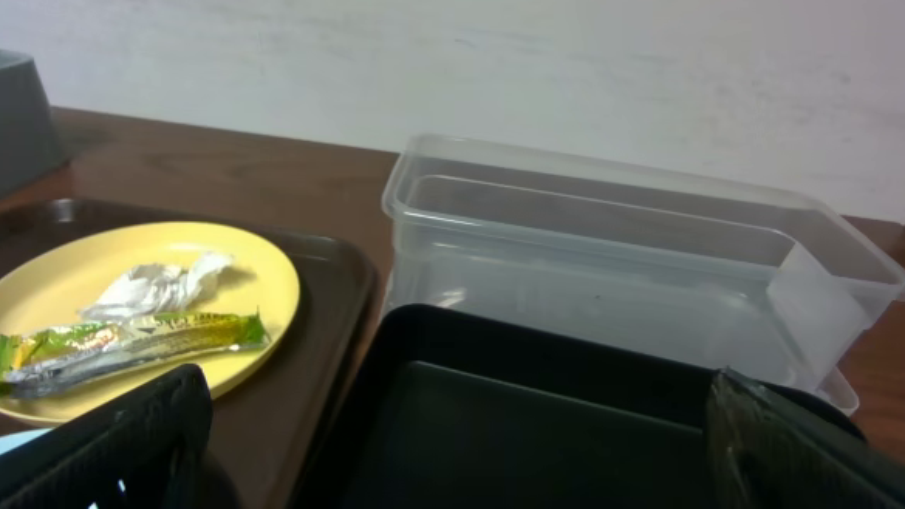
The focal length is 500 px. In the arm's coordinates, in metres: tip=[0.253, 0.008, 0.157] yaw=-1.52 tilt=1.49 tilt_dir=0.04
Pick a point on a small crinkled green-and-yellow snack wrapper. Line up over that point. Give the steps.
Small crinkled green-and-yellow snack wrapper: pixel (122, 345)
Going straight down, the gripper lands: below the picture
Gap right in the picture: about -0.174 m
Gap up in the picture: about 0.145 m
Picture right, in the arm's axes = (cos(yaw), sin(yaw)) = (cos(-1.52), sin(-1.52)) = (0.051, -0.999)
Picture up, in the arm's axes = (-sin(yaw), cos(yaw)) = (0.999, 0.051)
Move = gap right * picture right + gap up * picture up = -0.174 * (0.051, -0.999) + 0.145 * (0.999, 0.051) = (0.136, 0.181) m
Goal = tip + move = (0.253, 0.008) + (0.136, 0.181) = (0.389, 0.189) m
Distance to move = sqrt(0.136^2 + 0.181^2) = 0.226 m
Already lined up (within 0.02 m)? 0.226 >= 0.02, so no
